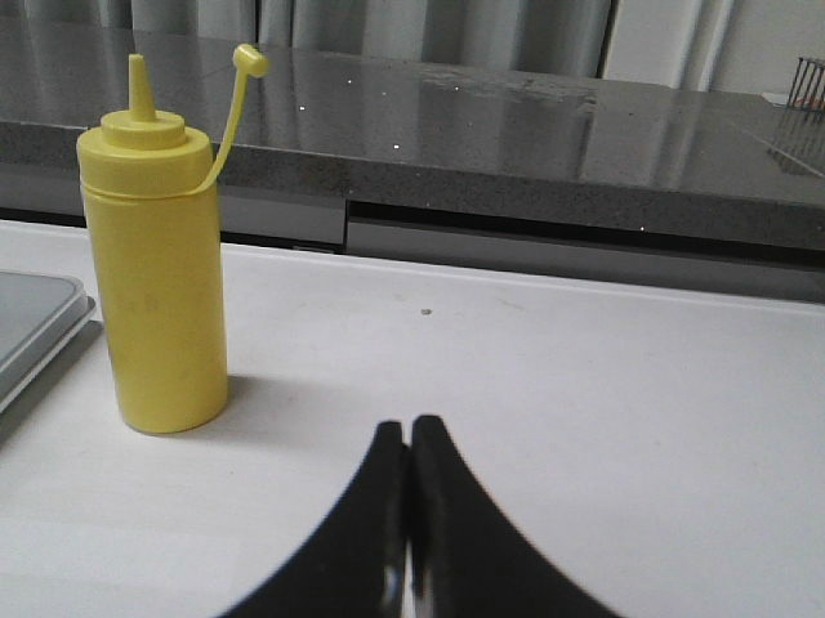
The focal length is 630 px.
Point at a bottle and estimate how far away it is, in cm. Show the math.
Position in the image: (155, 283)
Edges: (133, 428), (171, 112)
Span in the image = √((171 - 133)² + (428 - 112)²) = 318 px
True span ≈ 17.6 cm
Depth = focal length · true span / span in the image = 630 · 17.6 / 318 = 34.9 cm
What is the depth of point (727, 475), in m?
0.374
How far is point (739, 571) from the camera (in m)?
0.315
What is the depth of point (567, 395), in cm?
43.0
